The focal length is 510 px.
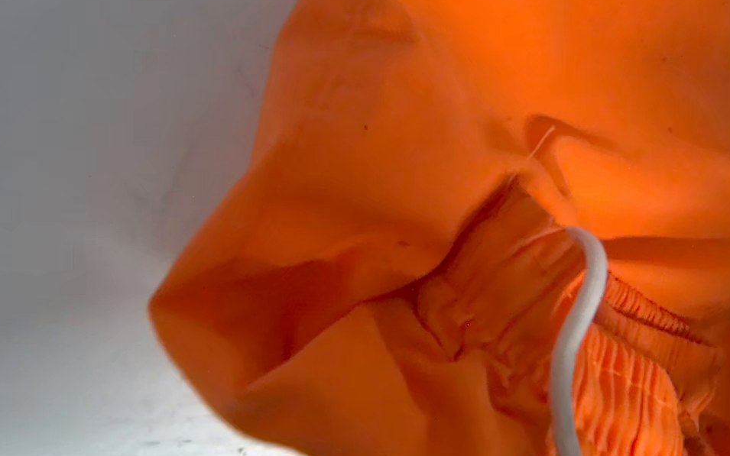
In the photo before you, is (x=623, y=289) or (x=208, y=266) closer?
(x=208, y=266)

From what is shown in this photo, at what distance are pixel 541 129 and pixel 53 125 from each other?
0.134 metres

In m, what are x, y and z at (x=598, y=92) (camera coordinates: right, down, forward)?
(0.086, -0.047, 0.175)

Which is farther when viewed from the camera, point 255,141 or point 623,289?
point 623,289

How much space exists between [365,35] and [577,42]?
8.2 centimetres

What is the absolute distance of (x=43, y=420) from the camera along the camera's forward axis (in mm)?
139

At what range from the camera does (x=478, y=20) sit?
15.5 centimetres

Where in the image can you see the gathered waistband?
(640,391)

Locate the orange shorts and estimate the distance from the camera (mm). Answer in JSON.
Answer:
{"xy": [617, 35], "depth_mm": 177}

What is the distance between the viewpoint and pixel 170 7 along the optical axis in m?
0.139

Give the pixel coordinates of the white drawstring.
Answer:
(563, 391)

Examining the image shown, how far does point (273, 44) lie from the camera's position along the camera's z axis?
14.6cm

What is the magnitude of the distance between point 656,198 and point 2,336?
20.5 cm

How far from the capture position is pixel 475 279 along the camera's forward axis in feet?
0.480

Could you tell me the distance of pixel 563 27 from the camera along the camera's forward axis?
0.552ft

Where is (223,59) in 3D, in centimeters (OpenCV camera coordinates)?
(-3.5, -4.1, 14.3)

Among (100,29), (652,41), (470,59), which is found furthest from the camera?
(652,41)

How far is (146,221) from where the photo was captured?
0.142 metres

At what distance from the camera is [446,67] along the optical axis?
14.9cm
